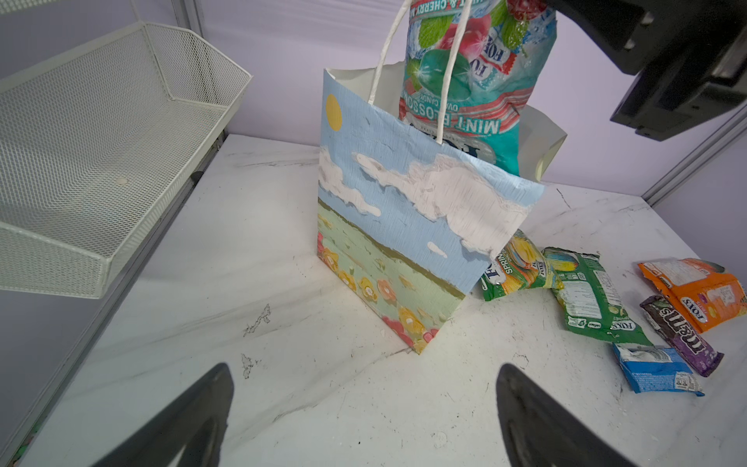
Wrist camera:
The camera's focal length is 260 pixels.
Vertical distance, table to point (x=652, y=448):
0mm
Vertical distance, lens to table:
360mm
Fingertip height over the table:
257mm
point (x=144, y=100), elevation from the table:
154mm
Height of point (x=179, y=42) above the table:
215mm
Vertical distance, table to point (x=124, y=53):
208mm
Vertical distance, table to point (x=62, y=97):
201mm
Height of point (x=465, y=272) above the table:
177mm
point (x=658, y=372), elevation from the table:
22mm
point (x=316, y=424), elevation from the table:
0mm
